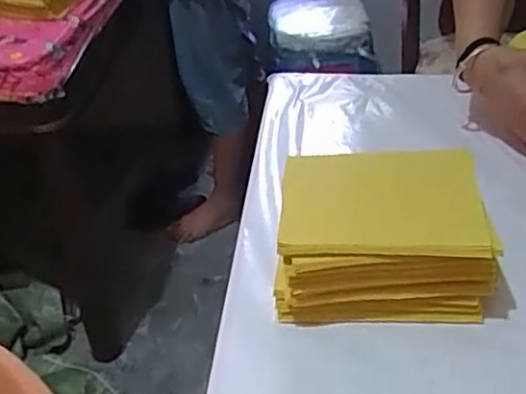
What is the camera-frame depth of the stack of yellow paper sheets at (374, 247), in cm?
54.1
